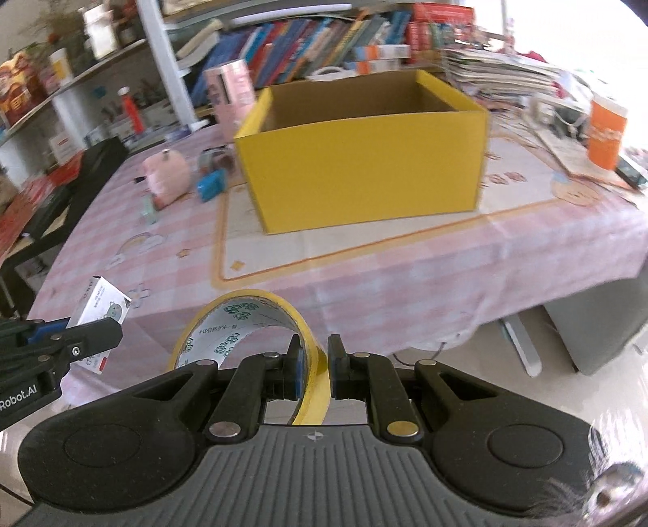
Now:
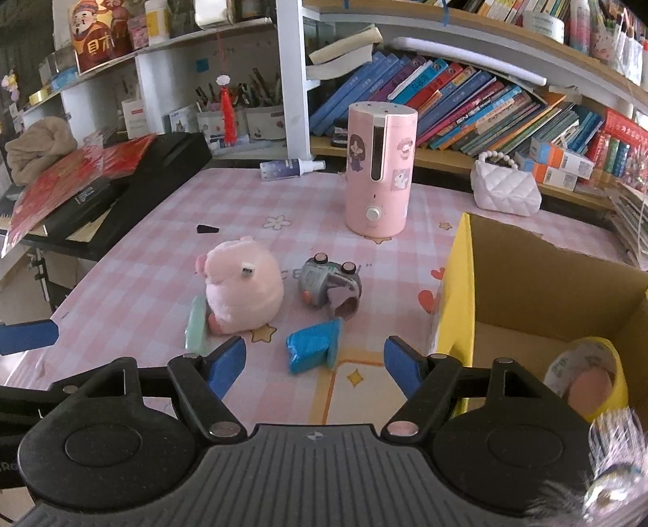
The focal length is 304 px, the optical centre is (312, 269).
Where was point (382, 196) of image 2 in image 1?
[237, 112]
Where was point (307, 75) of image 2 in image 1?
[179, 67]
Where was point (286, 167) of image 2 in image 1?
[181, 131]
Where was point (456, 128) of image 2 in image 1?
[292, 63]
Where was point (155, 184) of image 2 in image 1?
[96, 175]
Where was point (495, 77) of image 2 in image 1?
[309, 18]
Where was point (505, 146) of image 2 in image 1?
[334, 61]
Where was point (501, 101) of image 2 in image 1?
[318, 32]
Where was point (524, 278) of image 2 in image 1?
[319, 107]
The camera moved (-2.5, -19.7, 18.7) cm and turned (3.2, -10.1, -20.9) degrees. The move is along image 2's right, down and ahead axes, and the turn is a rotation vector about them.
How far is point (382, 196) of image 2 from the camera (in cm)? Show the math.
Match in image 1: (237, 112)
Lens distortion: too large to triangulate
Depth ≈ 34.6 cm
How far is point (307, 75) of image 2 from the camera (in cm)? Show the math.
Match in image 1: (179, 67)
Lens distortion: too large to triangulate
Depth ≈ 46.8 cm
